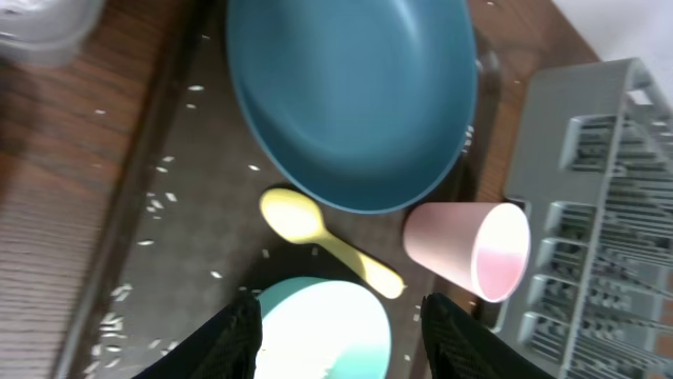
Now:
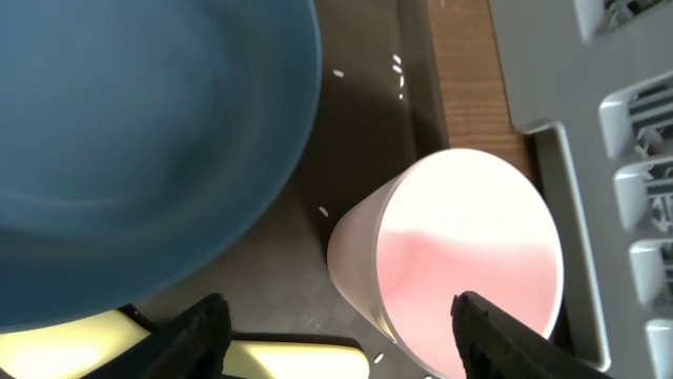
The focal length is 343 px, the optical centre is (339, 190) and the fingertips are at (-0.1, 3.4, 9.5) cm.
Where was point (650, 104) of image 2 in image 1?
[574, 212]
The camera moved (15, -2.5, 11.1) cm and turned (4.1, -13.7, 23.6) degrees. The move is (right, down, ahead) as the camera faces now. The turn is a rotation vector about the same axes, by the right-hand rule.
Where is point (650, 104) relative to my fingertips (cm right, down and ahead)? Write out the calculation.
Match in image 1: (574, 212)
Lens distortion: small
Without the rotation = (574, 212) rotated by (-4.1, 13.7, -23.6) degrees = (709, 107)
Disparity in x = 709 − 650 = 59 px
Pixels from centre = 709 − 339 = 370 px
Depth = (focal length × move right − pixels from centre × move ahead) / disparity = (343 × 15 − 370 × 11.1) / 59 = (5145 − 4107) / 59 = 1038 / 59 = 17.6 cm
Right of the camera ≈ 16.2 cm
Down from the camera ≈ -4.4 cm
Offset = (right, down, depth) − fingertips = (16.2, -4.4, 17.6) − (-0.1, 3.4, 9.5) = (16.3, -7.8, 8.1) cm
Between the fingers? no
